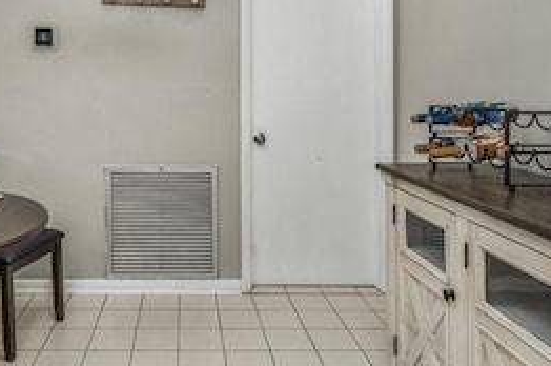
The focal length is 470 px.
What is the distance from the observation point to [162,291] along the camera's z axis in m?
3.00

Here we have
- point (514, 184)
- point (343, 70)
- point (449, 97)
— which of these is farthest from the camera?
point (343, 70)

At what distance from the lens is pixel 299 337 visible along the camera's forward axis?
266 cm

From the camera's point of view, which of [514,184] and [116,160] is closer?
[514,184]

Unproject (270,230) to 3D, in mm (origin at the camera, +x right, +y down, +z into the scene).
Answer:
(-85, 271, 3126)

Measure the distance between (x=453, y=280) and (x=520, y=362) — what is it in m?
0.30

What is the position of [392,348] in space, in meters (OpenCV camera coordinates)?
(0.42, 0.64, 2.20)

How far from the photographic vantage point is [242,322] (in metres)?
2.75

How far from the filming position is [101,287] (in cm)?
290

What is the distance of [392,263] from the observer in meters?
2.12

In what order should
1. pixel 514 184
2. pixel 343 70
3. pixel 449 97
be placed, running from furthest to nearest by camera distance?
pixel 343 70 > pixel 449 97 > pixel 514 184

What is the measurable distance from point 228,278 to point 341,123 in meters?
1.21

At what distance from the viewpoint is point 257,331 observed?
268 cm

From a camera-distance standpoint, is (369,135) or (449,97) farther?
(369,135)

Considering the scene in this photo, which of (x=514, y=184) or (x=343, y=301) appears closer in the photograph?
(x=514, y=184)

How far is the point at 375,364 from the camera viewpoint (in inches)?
97.9

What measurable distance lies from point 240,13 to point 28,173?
165 cm

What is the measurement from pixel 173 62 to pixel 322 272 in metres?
1.64

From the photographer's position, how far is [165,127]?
283cm

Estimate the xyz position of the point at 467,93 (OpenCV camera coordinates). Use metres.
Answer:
(0.86, -0.45, 2.43)

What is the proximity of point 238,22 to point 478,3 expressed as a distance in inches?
49.1

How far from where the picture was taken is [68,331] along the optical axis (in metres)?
2.45

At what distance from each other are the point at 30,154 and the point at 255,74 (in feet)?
4.89
